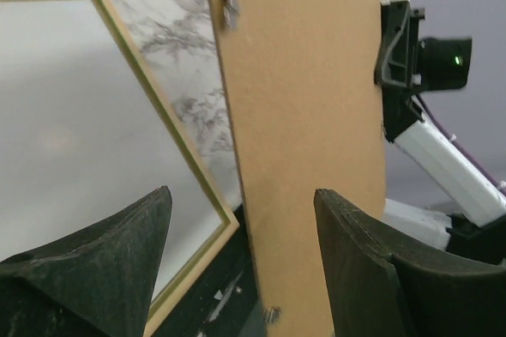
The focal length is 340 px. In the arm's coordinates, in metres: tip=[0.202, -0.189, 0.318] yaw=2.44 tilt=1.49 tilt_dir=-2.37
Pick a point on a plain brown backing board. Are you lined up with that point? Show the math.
Plain brown backing board: at (298, 58)
Spot straight below the gripper: (3, 287)
Error right in the image ≈ 0.013 m
Error up in the image ≈ 0.082 m
Image right, in the arm's axes = (cos(yaw), sin(yaw)) = (cos(2.44), sin(2.44)) = (-0.764, 0.645)
Image up, in the arm's axes = (-sin(yaw), cos(yaw)) = (-0.645, -0.764)
Move = error right · image right + error up · image up = 0.013 · (-0.764, 0.645) + 0.082 · (-0.645, -0.764) = (-0.063, -0.054) m
Goal = tip + move = (0.202, -0.189) + (-0.063, -0.054) = (0.139, -0.243) m
Distance to move = √((-0.063)² + (-0.054)²) = 0.083 m
Lined up (within 0.02 m)? 0.083 ≥ 0.02, so no
